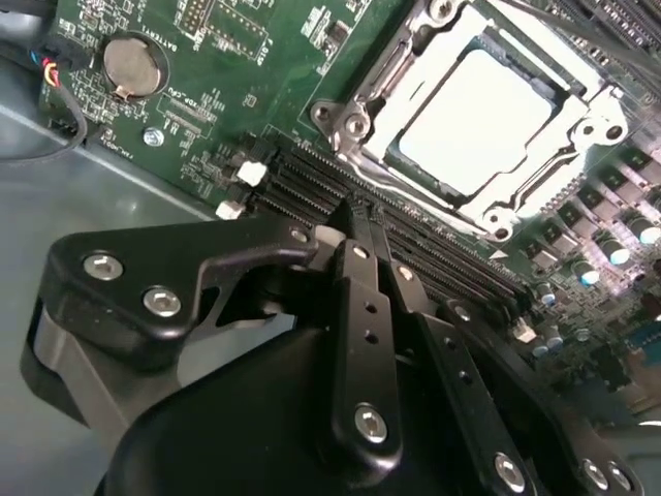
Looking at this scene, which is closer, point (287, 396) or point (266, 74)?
point (287, 396)

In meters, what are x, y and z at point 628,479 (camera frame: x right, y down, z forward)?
(0.059, 0.046, 0.080)

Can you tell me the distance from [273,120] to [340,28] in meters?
0.04

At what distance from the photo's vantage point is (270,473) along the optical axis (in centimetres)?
5.6

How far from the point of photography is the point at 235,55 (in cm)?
14.5

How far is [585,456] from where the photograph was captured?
8.0cm

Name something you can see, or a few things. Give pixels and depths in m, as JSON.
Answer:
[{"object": "round coin battery", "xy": [135, 64], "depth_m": 0.144}, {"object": "cpu cover", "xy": [398, 78], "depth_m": 0.140}]

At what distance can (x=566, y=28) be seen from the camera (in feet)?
0.43

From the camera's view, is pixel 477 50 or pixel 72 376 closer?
pixel 72 376

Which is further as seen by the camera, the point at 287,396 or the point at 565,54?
the point at 565,54

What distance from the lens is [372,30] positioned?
0.14m

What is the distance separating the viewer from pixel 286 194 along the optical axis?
172mm

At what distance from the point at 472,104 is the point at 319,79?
55 mm

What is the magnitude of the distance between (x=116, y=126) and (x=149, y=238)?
106 mm

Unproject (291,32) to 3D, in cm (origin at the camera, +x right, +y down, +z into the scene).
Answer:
(-1.3, -7.3, 14.0)

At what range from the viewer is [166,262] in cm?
7.8

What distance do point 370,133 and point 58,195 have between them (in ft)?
0.38

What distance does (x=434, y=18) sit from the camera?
0.13 metres
